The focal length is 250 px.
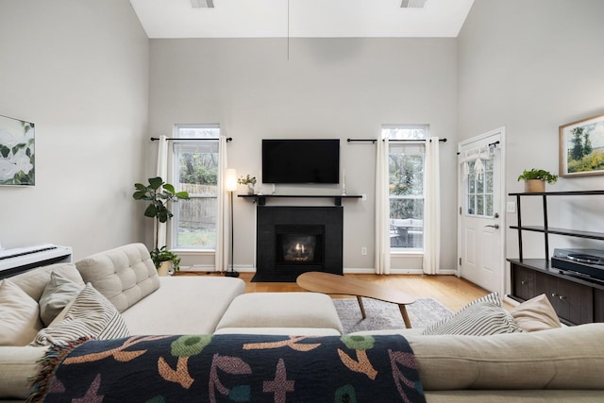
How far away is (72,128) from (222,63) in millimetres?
2283

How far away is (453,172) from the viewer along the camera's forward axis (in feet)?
13.2

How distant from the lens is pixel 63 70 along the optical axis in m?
2.69

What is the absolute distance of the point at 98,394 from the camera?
0.58 metres

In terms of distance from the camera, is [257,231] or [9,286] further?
[257,231]

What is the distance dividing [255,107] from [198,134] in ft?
3.45

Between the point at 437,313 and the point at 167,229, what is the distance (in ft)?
13.0

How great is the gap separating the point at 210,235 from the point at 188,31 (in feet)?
10.8

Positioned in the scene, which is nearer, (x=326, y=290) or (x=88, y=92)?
(x=326, y=290)

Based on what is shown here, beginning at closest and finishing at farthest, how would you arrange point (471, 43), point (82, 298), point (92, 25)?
point (82, 298), point (92, 25), point (471, 43)

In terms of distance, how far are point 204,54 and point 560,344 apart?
4931 mm

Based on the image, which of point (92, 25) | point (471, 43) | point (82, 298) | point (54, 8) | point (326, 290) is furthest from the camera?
point (471, 43)

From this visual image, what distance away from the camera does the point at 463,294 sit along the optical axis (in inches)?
127

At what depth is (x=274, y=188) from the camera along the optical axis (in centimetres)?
409

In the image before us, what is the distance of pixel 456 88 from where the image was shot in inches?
159

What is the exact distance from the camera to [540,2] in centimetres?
260

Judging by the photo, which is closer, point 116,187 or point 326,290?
point 326,290

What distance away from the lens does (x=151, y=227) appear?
4.13 m

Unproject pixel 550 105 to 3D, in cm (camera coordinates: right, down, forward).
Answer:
(246, -95, 251)

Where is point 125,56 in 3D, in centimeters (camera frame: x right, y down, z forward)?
(-251, -207, 361)

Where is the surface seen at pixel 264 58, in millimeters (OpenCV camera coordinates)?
(-599, -2304, 4066)

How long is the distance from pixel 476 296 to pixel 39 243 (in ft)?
15.9

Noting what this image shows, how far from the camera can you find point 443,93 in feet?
13.2
